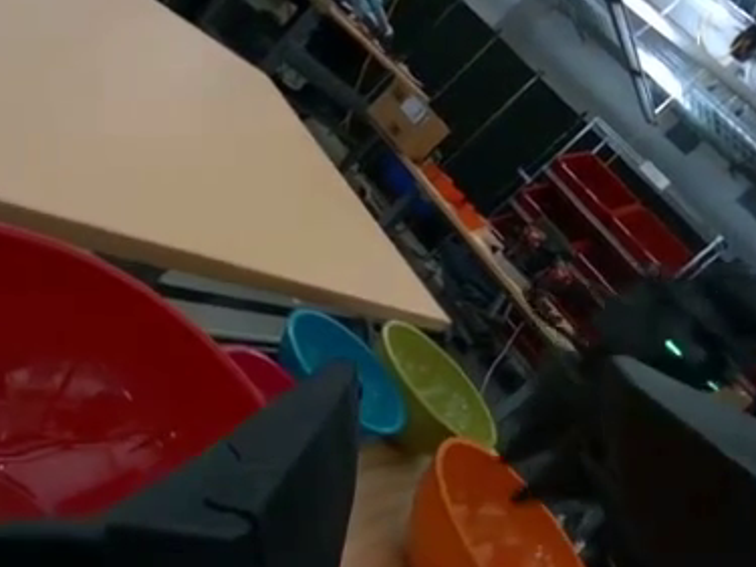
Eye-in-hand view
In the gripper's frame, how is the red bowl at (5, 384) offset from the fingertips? Left: 223 millimeters, down: 105 millimeters, forward: 186 millimeters.
